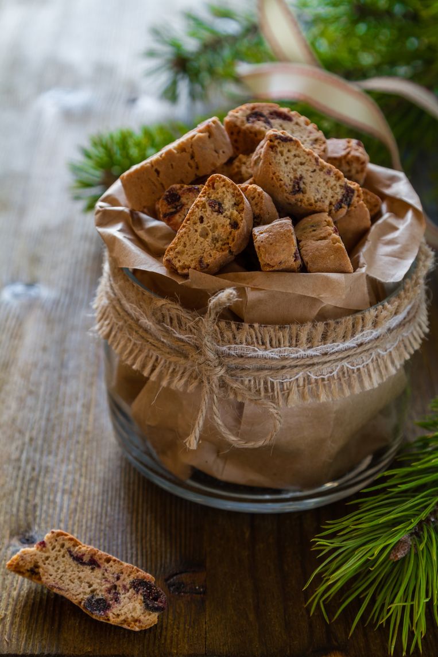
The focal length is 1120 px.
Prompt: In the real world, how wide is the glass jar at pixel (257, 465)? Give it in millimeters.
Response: About 124 mm, judging by the image.

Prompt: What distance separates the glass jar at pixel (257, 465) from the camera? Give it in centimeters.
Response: 46.1 cm, roughly.

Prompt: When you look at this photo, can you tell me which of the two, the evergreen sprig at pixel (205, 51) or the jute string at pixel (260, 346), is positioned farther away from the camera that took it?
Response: The evergreen sprig is further away.

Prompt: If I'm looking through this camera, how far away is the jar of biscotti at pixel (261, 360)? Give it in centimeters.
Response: Roughly 43.1 cm from the viewpoint.

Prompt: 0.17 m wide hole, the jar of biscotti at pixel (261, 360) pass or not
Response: Yes

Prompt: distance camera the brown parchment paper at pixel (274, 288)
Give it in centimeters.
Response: Maybe 41.9 cm.

